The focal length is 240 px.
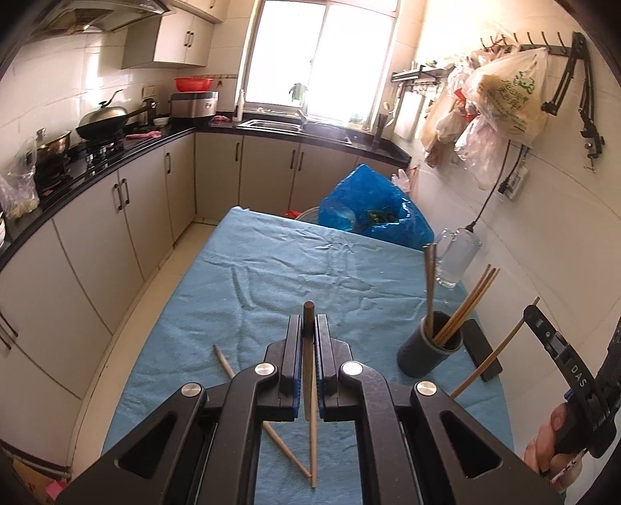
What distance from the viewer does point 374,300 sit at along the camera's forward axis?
488 mm

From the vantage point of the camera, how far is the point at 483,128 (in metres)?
0.54

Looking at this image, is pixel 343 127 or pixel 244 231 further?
pixel 343 127

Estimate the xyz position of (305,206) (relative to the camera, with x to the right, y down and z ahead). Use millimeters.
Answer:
(-20, -376, 1639)

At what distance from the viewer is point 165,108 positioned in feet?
4.56

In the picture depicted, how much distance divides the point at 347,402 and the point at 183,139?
1601mm

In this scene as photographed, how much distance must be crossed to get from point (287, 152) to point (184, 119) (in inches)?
29.79

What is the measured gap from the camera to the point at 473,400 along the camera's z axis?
320 millimetres

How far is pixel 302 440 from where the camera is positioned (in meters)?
0.25

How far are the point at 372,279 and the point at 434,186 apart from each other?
81.6cm

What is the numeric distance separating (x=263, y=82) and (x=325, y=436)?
2.27 meters

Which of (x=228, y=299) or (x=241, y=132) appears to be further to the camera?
(x=241, y=132)

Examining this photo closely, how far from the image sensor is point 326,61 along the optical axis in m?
1.47

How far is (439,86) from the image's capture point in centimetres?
92.2

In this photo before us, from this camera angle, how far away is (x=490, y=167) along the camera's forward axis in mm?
582

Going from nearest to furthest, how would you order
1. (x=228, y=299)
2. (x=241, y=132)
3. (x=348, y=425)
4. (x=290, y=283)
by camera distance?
1. (x=348, y=425)
2. (x=228, y=299)
3. (x=290, y=283)
4. (x=241, y=132)

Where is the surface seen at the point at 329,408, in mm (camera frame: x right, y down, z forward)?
(7, 45, 63)

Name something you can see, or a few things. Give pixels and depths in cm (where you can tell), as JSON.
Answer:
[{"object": "blue tablecloth", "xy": [240, 272], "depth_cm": 47.0}, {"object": "blue plastic bag", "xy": [373, 209], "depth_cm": 92.5}, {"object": "dark round holder", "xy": [427, 350], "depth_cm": 31.3}, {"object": "wooden chopstick", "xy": [310, 388]}, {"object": "metal utensil", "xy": [429, 279], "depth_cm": 30.6}]
